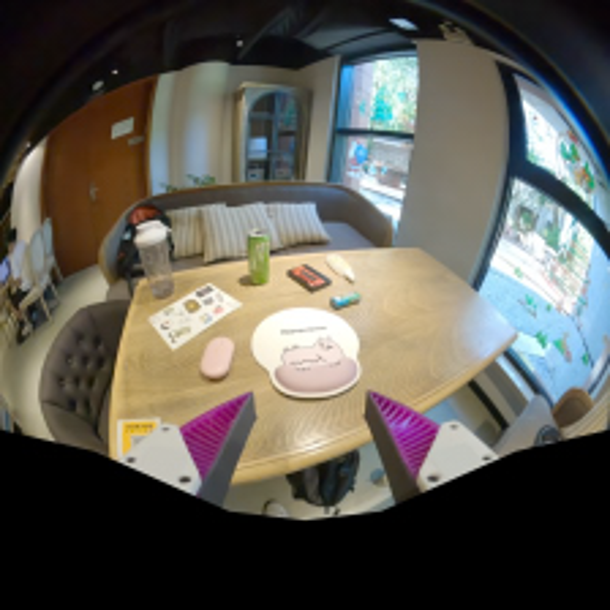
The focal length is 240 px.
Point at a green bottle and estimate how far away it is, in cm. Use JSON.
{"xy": [260, 257], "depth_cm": 62.3}
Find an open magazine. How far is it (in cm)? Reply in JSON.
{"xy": [191, 314], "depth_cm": 55.2}
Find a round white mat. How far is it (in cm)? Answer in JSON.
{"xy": [300, 336], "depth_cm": 52.0}
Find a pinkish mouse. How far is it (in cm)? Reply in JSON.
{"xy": [219, 358], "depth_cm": 43.1}
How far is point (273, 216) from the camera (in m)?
1.501
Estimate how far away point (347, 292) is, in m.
0.671
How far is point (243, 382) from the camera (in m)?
0.418
